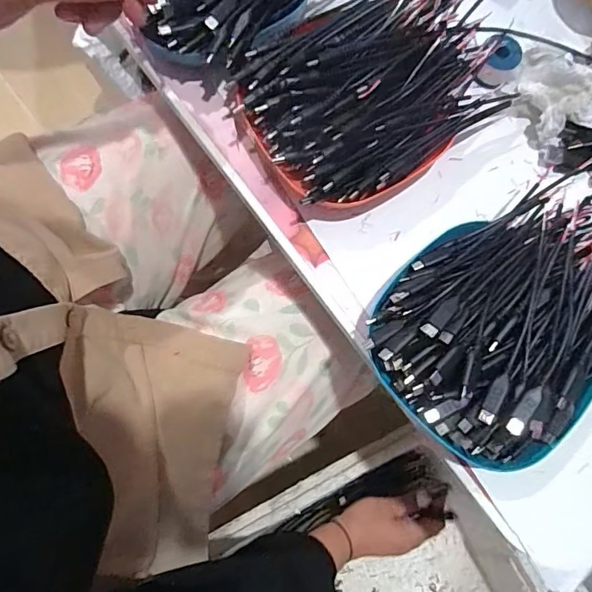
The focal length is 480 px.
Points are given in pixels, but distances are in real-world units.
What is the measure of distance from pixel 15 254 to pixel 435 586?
62.0 cm

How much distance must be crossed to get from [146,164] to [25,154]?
10.8 centimetres

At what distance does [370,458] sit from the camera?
55.2 cm

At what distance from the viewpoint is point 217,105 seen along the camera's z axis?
1.193 feet

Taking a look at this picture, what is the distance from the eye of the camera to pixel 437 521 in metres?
0.532

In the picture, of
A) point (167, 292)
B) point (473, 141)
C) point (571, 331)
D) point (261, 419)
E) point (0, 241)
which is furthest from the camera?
point (167, 292)

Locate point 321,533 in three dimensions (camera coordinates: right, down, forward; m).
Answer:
(0.028, 0.249, 0.505)

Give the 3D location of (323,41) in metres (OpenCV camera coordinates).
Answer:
(0.019, -0.169, 0.314)

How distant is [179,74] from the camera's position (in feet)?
1.198

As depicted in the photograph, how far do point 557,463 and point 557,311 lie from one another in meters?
0.106

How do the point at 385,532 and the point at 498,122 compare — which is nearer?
the point at 498,122

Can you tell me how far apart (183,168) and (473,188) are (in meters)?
0.245

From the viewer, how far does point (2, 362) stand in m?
0.213

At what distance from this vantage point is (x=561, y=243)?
0.284m

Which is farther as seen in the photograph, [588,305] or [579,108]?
[579,108]

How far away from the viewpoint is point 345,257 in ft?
1.104

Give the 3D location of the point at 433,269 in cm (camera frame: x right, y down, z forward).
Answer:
(8.7, -1.7, 29.7)

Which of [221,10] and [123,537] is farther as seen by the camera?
[123,537]

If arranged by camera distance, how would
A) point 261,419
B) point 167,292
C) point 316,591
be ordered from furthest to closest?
point 167,292 → point 316,591 → point 261,419

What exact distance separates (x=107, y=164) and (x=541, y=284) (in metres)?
0.358

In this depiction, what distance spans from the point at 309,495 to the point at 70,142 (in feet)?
1.425

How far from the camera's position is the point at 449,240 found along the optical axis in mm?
308

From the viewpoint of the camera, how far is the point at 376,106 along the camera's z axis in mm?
308
